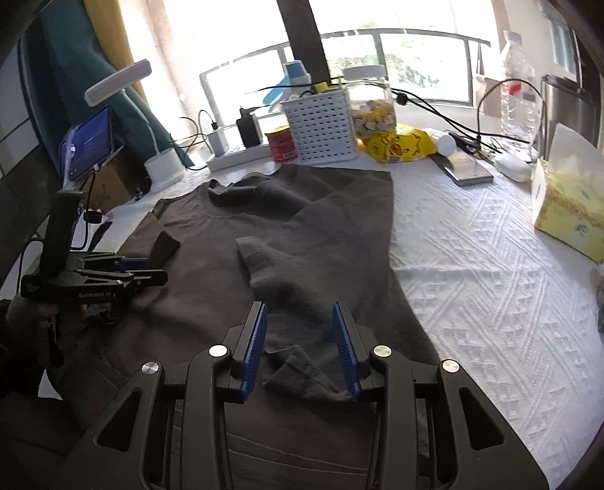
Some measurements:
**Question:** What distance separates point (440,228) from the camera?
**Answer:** The depth is 19.3 cm.

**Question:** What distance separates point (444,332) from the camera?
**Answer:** The depth is 12.8 cm.

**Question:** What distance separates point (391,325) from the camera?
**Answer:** The depth is 13.5 cm.

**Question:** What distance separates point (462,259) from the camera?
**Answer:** The depth is 16.2 cm.

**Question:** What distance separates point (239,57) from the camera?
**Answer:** The depth is 140.3 cm.

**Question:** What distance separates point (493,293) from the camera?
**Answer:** The depth is 13.1 cm.

